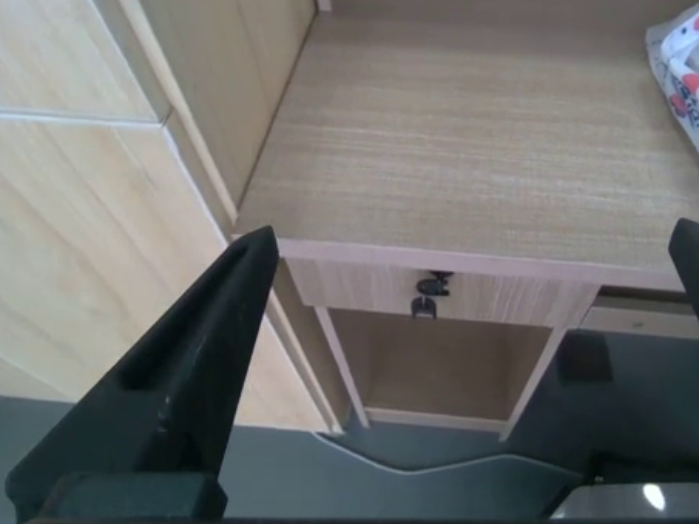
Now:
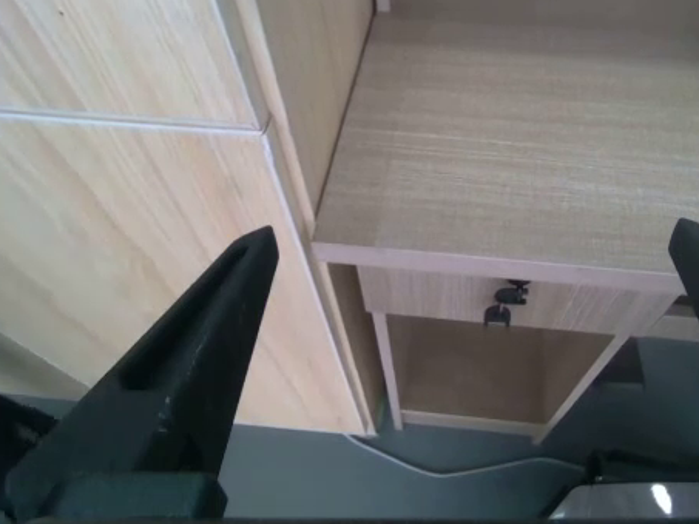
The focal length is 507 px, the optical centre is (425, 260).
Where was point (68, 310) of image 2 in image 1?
[16, 306]
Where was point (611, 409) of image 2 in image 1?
[578, 406]
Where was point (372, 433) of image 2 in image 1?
[338, 431]
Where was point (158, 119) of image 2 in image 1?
[61, 112]
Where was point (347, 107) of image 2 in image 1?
[280, 103]
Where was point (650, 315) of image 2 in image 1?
[578, 306]
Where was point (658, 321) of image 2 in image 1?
[587, 312]
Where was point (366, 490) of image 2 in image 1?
[332, 488]
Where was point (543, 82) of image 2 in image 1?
[476, 78]
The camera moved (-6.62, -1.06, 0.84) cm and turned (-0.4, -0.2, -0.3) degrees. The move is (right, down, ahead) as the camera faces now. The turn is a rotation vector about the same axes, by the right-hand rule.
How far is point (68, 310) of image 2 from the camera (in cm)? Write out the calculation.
Same point in image 1: (16, 306)
Lens distortion: too large to triangulate
Depth by eye: about 58.4 cm
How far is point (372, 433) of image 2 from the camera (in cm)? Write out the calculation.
Same point in image 1: (338, 431)
Lens distortion: small
Without the rotation = (338, 431) rotated by (0.4, 0.2, 0.3) degrees = (339, 427)
Shift in x = 339 - 372 = -33 px
Pixels from centre = 339 - 425 = -86 px
Depth = (focal length * move right - pixels from centre * move ahead) / shift = (507 * (-6.62) - (-86) * 0.84) / (-33) = (-3356.34 - (-72.24)) / (-33) = -3284.1 / (-33) = 99.5 cm
